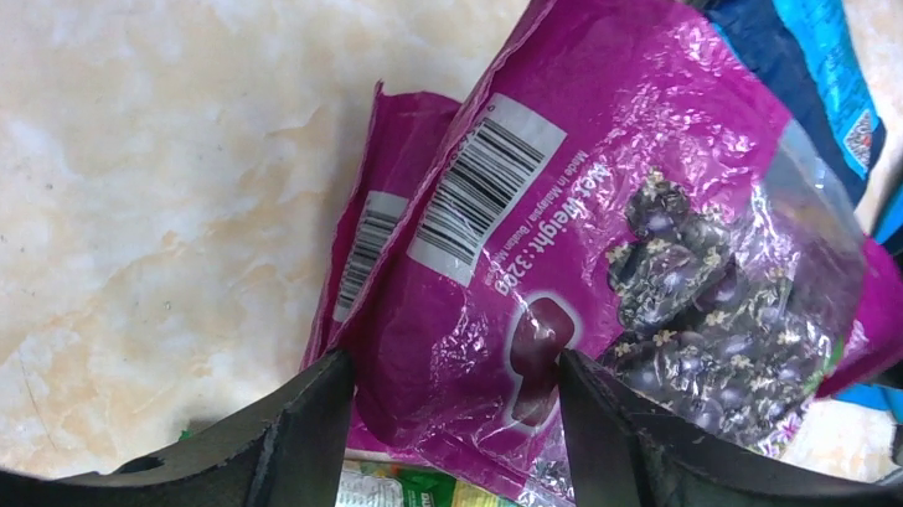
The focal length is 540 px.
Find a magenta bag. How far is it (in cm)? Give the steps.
Pixel: (630, 232)
Opposite edges: (418, 452), (782, 106)
Apparent span = √((782 − 418)² + (452 − 106)²) = 502 px
True span ≈ 13.1 cm
Distance = focal length × true span / apparent span = 540 × 13.1 / 502 = 14.1 cm
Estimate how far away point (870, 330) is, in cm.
15.7
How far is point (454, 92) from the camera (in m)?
0.25
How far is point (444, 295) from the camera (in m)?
0.13
